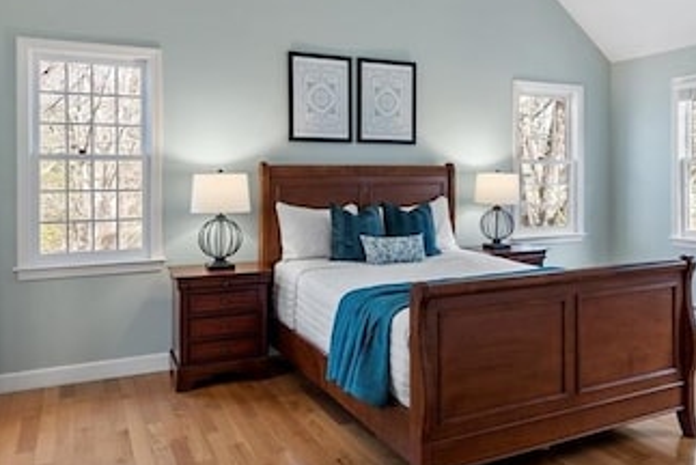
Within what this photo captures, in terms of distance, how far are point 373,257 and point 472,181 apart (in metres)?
1.64

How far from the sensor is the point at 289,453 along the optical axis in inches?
126

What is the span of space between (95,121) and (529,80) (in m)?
3.68

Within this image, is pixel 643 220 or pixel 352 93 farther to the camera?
pixel 643 220

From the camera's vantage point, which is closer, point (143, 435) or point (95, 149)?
point (143, 435)

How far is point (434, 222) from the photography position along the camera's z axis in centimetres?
478

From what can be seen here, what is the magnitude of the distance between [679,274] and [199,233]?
3.03 metres

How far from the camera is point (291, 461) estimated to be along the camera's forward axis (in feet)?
10.2

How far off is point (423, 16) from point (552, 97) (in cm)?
167

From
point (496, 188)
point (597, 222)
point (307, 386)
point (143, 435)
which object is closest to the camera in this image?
point (143, 435)

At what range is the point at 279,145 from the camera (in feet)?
15.2

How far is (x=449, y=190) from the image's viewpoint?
16.9 feet

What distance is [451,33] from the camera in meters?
5.20

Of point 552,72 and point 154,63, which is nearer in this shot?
point 154,63

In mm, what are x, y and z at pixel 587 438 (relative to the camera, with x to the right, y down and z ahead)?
(1244, 1045, 3313)

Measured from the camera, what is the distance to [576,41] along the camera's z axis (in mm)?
5833

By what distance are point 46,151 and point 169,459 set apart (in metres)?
2.14

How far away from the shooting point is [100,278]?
4.26m

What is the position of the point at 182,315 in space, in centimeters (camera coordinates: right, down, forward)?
(-100, 48, 402)

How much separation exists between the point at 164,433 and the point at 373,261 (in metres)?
1.57

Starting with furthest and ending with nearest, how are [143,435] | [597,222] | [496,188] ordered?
[597,222], [496,188], [143,435]

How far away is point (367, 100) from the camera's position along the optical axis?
4881 mm

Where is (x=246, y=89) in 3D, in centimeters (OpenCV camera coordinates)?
(-72, -105, 449)
